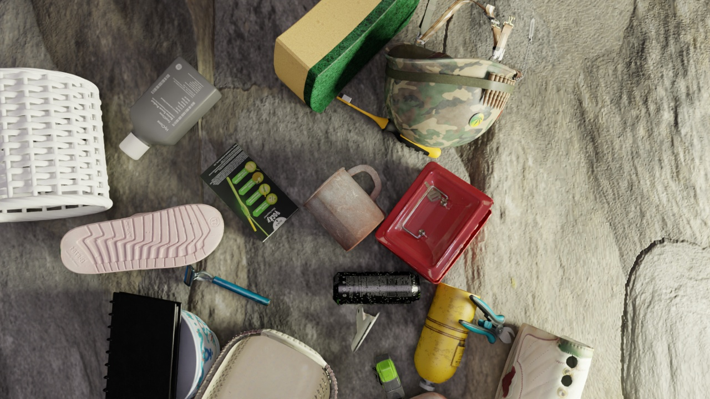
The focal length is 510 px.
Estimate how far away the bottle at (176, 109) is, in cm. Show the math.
Endpoints: (201, 74), (127, 154)
Actual size ≈ 17.7 cm
Apparent size = √((201 - 127)² + (154 - 74)²) = 109 px
Distance from the camera = focal length · actual size / apparent size = 510 · 17.7 / 109 = 82.8 cm
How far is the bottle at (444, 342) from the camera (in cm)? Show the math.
Endpoints: (460, 288), (426, 389)
Actual size ≈ 16.9 cm
Apparent size = √((460 - 426)² + (389 - 288)²) = 107 px
Distance from the camera = focal length · actual size / apparent size = 510 · 16.9 / 107 = 80.6 cm
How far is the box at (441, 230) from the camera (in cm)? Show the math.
Endpoints: (465, 181), (404, 262)
Actual size ≈ 16.1 cm
Apparent size = √((465 - 404)² + (262 - 181)²) = 101 px
Distance from the camera = focal length · actual size / apparent size = 510 · 16.1 / 101 = 81.3 cm
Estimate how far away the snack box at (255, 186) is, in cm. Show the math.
Endpoints: (218, 158), (281, 225)
Actual size ≈ 15.2 cm
Apparent size = √((281 - 218)² + (225 - 158)²) = 92 px
Distance from the camera = focal length · actual size / apparent size = 510 · 15.2 / 92 = 84.3 cm
